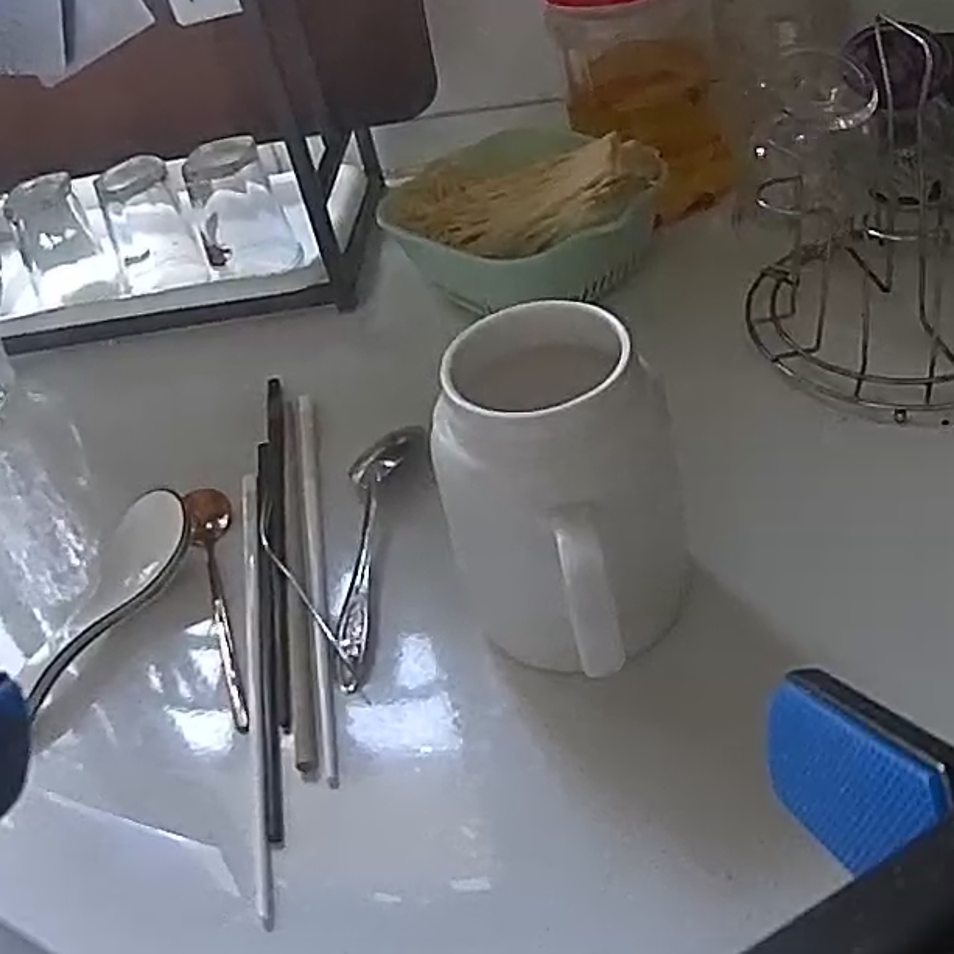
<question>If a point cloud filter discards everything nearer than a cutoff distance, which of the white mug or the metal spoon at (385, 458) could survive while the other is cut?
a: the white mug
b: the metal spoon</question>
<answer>b</answer>
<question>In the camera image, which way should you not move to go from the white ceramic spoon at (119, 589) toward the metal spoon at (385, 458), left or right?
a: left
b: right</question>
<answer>a</answer>
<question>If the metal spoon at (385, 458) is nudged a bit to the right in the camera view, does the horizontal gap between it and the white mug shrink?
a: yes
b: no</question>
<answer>a</answer>
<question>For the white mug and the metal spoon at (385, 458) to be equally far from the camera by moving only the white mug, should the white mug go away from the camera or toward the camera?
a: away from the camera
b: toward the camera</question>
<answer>a</answer>
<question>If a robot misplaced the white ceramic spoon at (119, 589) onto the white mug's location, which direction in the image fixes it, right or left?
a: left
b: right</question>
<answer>a</answer>
